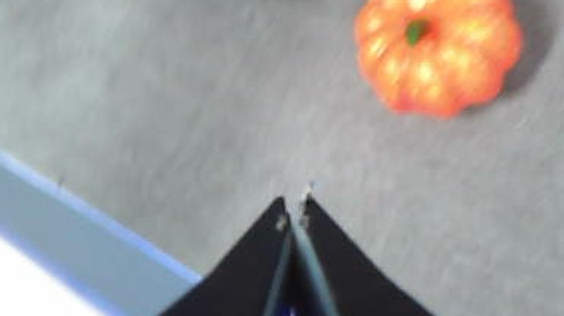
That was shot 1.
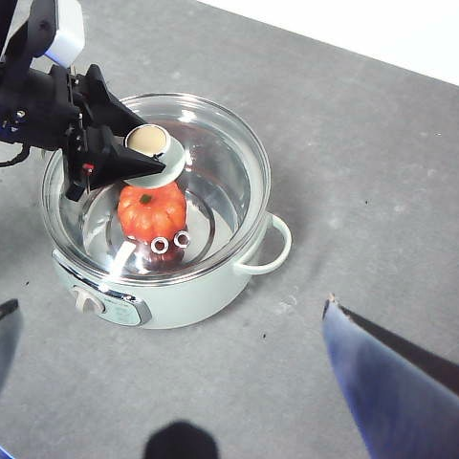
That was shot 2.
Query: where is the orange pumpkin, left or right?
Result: Left.
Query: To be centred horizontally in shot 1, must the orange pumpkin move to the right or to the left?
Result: Left.
